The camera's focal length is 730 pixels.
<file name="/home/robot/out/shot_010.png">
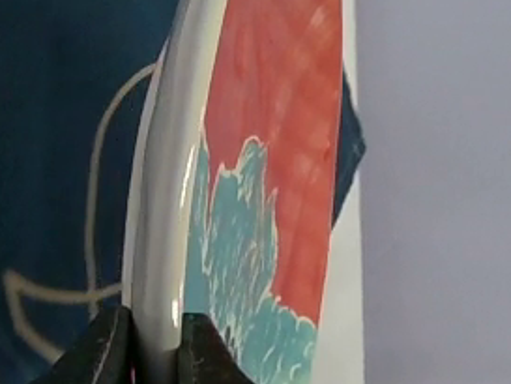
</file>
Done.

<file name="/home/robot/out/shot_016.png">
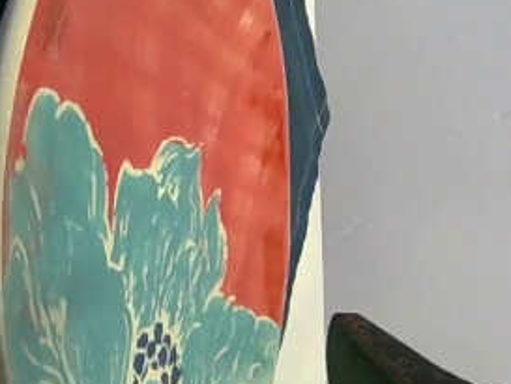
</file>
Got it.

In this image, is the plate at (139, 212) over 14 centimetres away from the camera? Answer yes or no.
yes
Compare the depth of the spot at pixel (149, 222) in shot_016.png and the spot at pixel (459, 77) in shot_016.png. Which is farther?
spot at pixel (459, 77) in shot_016.png
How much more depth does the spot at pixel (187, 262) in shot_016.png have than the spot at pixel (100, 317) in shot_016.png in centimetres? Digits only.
6.1
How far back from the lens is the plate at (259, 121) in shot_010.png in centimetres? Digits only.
23.4
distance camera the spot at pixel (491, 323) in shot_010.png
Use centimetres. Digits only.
73.8
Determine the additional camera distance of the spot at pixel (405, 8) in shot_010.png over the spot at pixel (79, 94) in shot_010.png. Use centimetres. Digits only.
40.3
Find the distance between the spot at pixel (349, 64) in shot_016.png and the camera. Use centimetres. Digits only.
55.8
